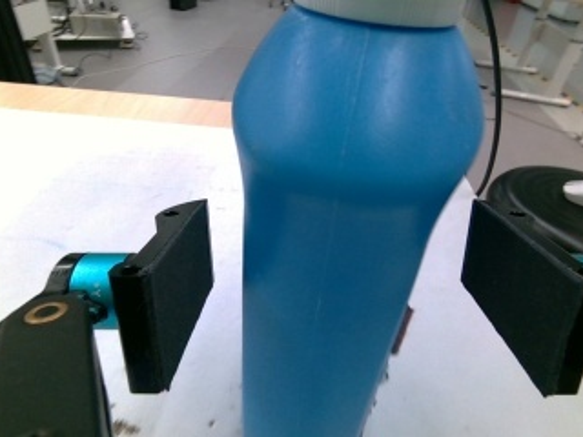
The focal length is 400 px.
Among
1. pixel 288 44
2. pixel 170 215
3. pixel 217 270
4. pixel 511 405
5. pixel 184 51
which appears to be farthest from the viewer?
pixel 184 51

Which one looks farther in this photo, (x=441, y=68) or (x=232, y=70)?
(x=232, y=70)

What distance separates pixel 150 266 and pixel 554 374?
0.264 feet

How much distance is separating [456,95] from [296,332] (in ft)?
0.226

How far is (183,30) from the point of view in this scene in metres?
3.306

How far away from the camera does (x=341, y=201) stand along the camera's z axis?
8.5 centimetres

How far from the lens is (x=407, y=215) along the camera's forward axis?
89mm

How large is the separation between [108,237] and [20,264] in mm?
52

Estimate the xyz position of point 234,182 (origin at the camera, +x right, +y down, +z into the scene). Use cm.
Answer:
(-4.9, -3.1, 34.5)

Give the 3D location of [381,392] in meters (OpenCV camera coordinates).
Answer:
(0.046, 0.089, 0.200)

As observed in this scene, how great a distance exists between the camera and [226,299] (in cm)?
24.2

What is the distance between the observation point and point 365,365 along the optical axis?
0.388ft

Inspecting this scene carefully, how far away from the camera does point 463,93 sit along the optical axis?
0.279 ft

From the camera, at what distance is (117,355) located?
0.206m

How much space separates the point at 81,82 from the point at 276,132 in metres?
2.550

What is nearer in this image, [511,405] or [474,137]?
[474,137]

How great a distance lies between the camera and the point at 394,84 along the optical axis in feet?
0.262

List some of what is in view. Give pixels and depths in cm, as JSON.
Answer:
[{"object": "blue bottle", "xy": [347, 219], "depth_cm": 8.8}]
